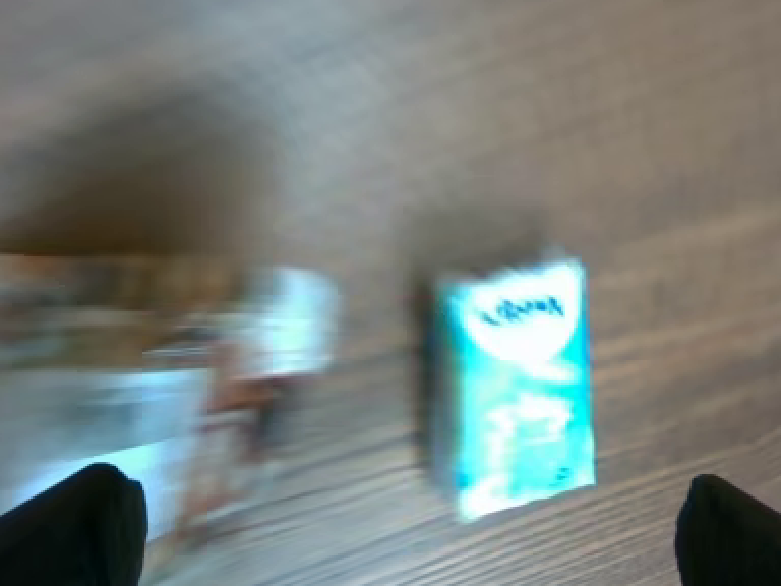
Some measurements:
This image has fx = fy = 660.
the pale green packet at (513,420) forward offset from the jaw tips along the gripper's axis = 87 mm
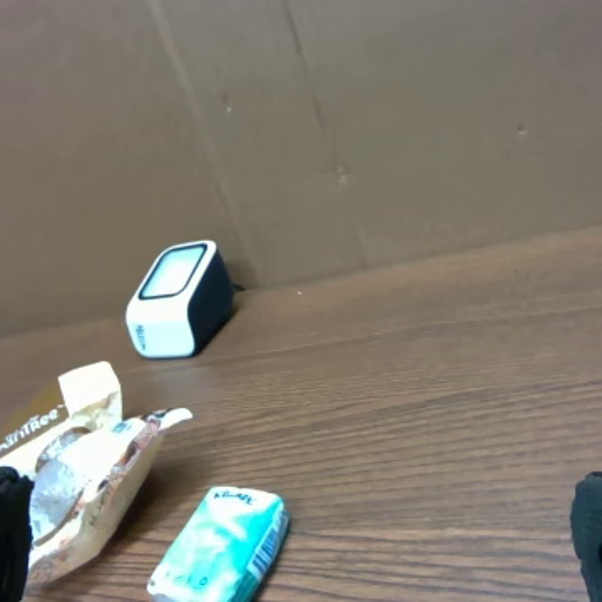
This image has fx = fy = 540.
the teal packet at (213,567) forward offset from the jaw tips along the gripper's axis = 132 mm
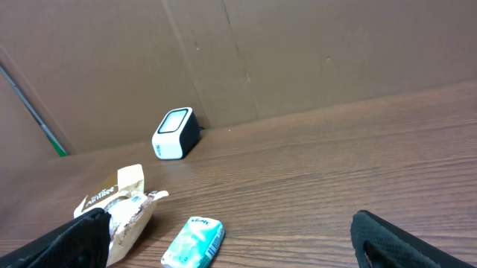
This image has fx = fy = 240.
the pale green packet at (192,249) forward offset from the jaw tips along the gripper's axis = 136 mm
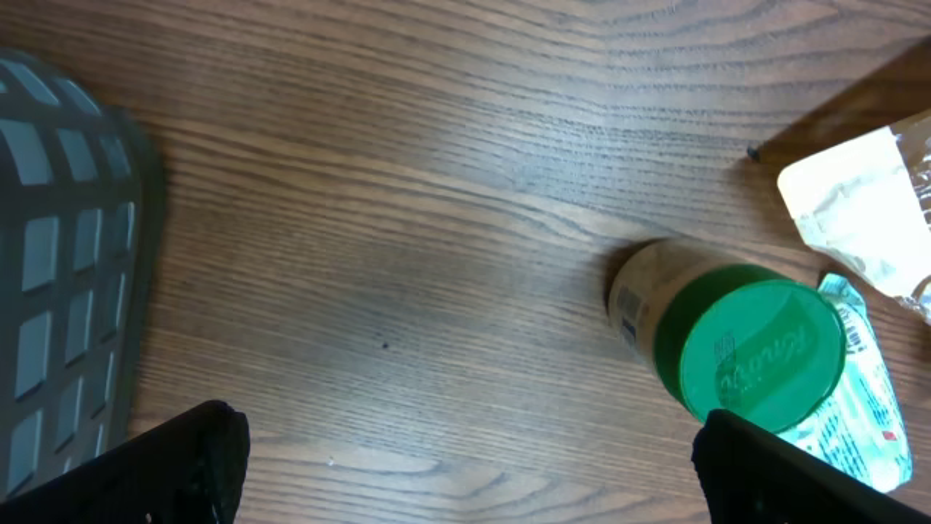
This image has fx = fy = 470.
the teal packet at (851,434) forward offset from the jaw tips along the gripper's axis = 113 mm
